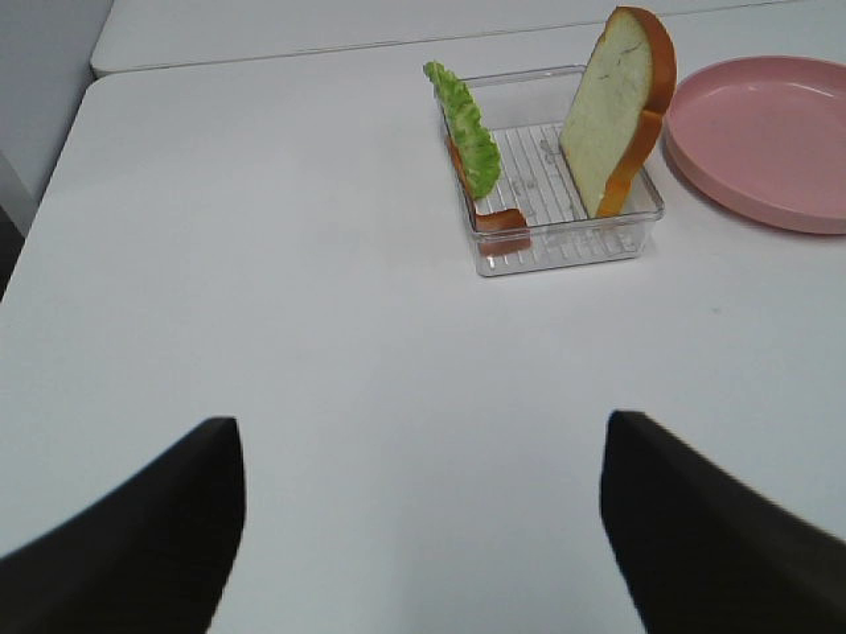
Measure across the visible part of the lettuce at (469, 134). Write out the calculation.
True span ≈ 10.1 cm
Edges: (447, 69), (490, 192)
Apparent span = √((490 - 447)² + (192 - 69)²) = 130 px
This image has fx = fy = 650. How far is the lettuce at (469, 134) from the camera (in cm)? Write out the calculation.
Distance from the camera = focal length × true span / apparent span = 650 × 10.1 / 130 = 50.5 cm
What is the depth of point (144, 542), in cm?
8.0
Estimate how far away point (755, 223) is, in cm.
49.8
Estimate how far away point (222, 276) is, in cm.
48.6
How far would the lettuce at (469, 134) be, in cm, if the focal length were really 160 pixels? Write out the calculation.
Distance from the camera = focal length × true span / apparent span = 160 × 10.1 / 130 = 12.4 cm
